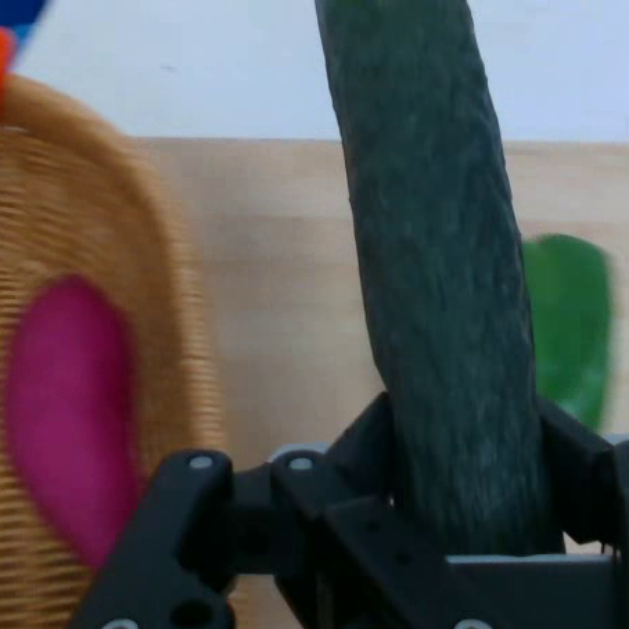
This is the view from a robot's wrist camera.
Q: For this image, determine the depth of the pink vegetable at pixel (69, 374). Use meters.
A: 0.305 meters
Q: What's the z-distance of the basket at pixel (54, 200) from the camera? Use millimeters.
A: 343 millimeters
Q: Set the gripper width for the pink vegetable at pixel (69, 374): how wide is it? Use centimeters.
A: 4.4 centimeters
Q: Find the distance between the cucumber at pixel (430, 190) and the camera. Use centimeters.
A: 16.2 centimeters
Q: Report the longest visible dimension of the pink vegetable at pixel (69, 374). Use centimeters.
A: 10.6 centimeters
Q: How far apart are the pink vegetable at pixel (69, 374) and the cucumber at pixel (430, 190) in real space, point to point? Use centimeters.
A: 18.6 centimeters
